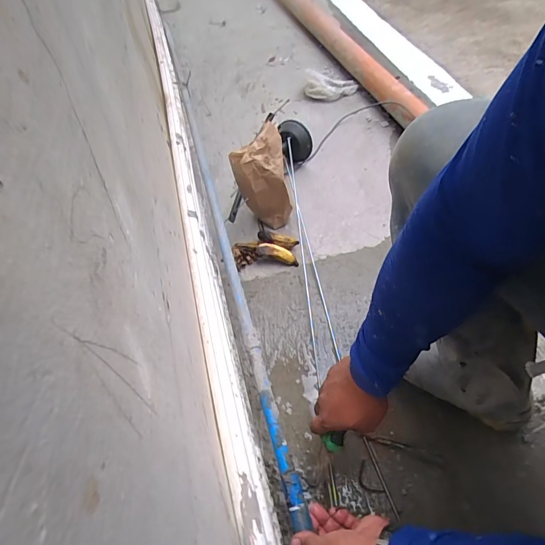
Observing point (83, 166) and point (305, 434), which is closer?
point (83, 166)

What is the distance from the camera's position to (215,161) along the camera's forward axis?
1.15 meters

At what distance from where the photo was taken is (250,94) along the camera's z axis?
4.505ft

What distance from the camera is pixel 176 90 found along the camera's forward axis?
102.1 centimetres

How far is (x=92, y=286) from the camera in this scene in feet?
0.55

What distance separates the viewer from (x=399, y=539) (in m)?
0.40

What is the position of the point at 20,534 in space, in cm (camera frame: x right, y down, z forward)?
(-5.3, 5.5, 8.4)

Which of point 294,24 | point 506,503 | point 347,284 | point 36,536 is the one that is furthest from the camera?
point 294,24

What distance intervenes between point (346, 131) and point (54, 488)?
1.26m

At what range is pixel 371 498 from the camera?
2.030ft

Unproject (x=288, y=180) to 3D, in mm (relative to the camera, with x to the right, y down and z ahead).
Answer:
(45, -261, 1100)

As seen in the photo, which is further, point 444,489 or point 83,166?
point 444,489

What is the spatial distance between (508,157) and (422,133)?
0.683 ft

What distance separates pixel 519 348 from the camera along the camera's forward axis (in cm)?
53.9

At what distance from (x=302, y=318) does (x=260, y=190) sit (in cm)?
30.0

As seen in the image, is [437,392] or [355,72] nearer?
[437,392]

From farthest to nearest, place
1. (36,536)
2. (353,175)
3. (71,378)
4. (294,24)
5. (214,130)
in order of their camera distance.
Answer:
1. (294,24)
2. (214,130)
3. (353,175)
4. (71,378)
5. (36,536)

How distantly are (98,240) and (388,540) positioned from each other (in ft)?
1.40

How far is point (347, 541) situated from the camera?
44.1 cm

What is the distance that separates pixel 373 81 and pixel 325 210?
56.8 cm

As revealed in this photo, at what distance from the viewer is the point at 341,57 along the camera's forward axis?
1.36 metres

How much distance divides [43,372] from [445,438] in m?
0.70

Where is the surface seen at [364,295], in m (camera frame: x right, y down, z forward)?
(0.206, 0.051, 0.857)
